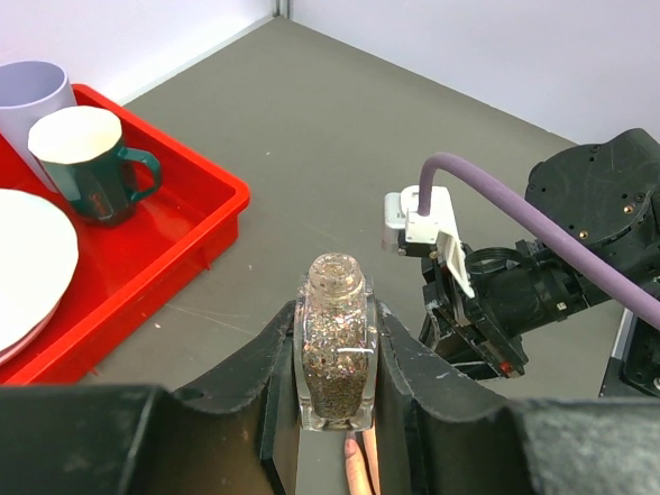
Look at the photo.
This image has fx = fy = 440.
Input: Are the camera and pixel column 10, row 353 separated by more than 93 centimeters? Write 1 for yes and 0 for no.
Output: 0
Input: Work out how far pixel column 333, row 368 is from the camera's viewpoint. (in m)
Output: 0.103 meters
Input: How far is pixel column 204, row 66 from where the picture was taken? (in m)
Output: 0.723 meters
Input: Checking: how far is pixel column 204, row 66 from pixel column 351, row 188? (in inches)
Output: 13.8 inches
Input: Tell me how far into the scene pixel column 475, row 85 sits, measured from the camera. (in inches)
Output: 28.7 inches
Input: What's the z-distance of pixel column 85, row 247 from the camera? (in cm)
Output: 48.7 centimeters
